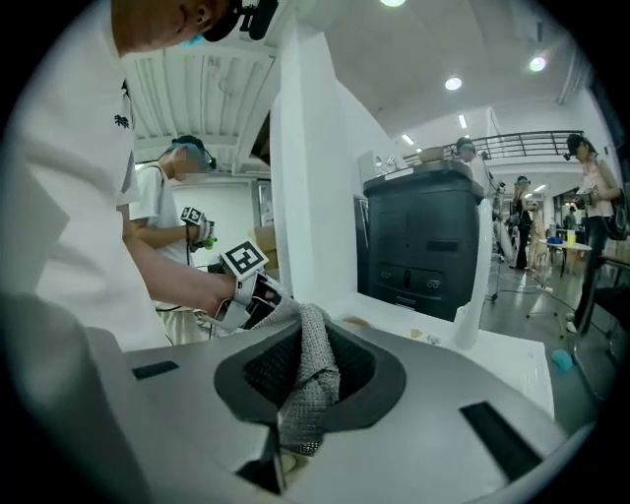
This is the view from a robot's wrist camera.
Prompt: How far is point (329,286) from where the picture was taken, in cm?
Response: 58.4 cm

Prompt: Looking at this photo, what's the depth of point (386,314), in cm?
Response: 46.7 cm

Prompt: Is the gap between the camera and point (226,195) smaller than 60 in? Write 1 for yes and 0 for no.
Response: 0

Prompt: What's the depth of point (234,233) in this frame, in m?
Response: 2.934 m

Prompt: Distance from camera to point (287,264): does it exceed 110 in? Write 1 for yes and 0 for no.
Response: 0

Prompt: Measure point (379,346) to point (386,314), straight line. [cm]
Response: 49.4 cm

